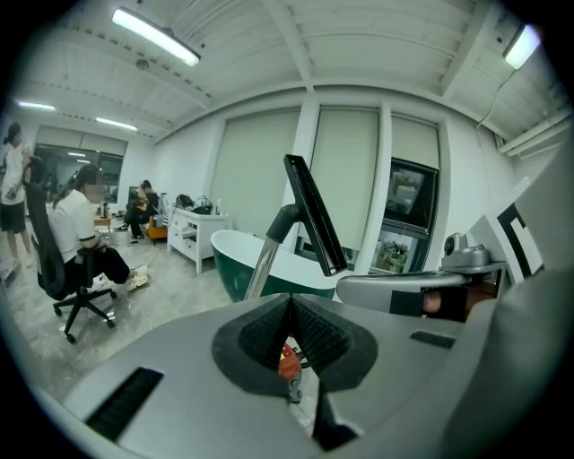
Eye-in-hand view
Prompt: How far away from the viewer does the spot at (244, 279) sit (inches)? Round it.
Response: about 39 in

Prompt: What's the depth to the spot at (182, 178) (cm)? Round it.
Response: about 238 cm

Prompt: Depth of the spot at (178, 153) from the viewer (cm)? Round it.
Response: about 248 cm

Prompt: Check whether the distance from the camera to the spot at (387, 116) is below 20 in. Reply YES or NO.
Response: NO

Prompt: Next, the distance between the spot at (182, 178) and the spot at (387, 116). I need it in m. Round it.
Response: about 3.66 m

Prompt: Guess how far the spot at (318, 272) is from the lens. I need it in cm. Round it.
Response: about 132 cm

